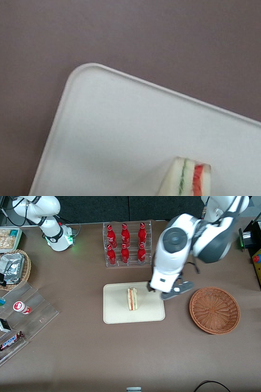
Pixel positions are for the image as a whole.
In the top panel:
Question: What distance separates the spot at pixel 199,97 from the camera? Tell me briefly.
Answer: Around 473 mm.

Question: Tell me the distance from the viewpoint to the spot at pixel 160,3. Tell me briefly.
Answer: 459 mm from the camera.

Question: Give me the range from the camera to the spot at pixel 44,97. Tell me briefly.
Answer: Roughly 464 mm.

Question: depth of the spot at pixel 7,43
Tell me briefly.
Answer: Depth: 454 mm.

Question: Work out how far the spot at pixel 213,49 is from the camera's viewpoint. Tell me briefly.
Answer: Somewhere near 468 mm.

